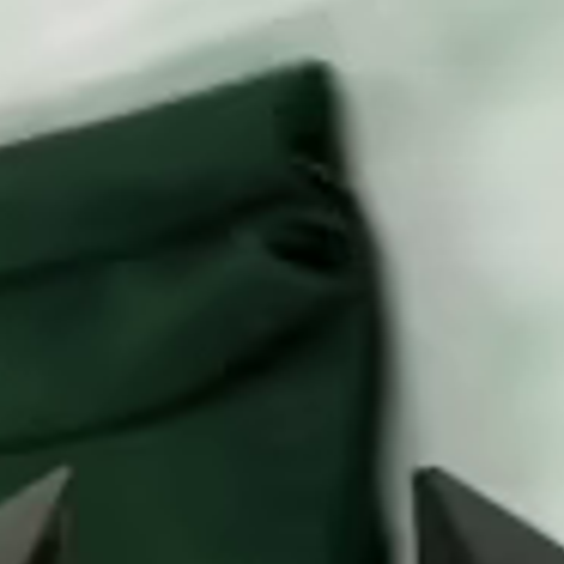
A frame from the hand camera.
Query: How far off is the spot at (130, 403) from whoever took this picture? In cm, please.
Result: 36 centimetres.
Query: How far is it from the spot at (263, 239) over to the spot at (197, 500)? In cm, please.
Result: 7 centimetres.
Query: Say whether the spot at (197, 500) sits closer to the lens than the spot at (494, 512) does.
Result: No.
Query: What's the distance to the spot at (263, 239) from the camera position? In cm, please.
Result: 32 centimetres.
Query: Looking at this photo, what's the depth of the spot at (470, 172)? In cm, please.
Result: 30 centimetres.
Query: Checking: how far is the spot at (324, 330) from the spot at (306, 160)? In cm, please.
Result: 4 centimetres.
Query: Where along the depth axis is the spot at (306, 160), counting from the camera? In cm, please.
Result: 32 centimetres.
